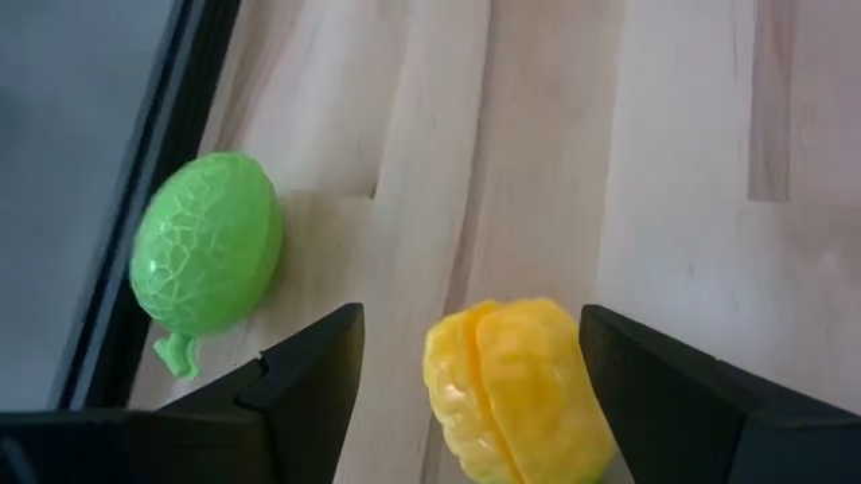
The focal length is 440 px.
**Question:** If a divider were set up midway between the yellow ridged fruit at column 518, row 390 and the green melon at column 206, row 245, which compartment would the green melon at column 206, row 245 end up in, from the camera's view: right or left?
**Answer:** left

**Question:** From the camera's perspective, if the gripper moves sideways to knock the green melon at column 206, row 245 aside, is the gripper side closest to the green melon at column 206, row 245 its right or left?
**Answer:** left

